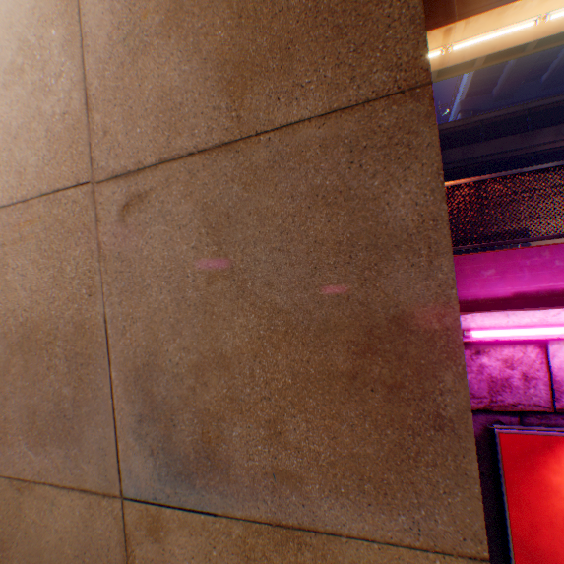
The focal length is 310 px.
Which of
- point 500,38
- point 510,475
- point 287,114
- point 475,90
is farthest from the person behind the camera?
point 475,90

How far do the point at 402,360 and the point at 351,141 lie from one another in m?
0.78

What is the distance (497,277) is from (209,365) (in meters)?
4.77

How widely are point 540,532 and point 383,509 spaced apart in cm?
527

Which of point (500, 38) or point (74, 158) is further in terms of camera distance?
point (500, 38)

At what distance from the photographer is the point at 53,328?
1655 millimetres

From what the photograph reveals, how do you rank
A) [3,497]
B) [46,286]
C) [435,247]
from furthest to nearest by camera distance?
[3,497] → [46,286] → [435,247]

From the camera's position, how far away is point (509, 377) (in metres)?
4.52

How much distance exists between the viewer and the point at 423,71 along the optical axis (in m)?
1.03

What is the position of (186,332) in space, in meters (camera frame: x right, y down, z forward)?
(-0.41, 0.22, 1.37)

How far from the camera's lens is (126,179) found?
4.82ft

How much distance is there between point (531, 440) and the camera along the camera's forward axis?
4370 millimetres

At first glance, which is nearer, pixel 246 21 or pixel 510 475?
pixel 246 21

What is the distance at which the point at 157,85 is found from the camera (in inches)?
54.9

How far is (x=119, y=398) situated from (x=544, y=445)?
544 cm

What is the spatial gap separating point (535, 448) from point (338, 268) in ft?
16.9

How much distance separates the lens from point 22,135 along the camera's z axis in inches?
67.6

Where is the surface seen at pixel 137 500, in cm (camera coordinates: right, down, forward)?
(-67, 101, 148)

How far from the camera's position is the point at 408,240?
105 centimetres

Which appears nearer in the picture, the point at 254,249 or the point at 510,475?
the point at 254,249

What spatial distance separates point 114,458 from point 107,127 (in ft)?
5.20

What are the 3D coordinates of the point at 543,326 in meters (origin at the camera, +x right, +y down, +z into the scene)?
(3.52, 0.59, 4.24)

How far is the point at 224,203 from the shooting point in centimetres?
129
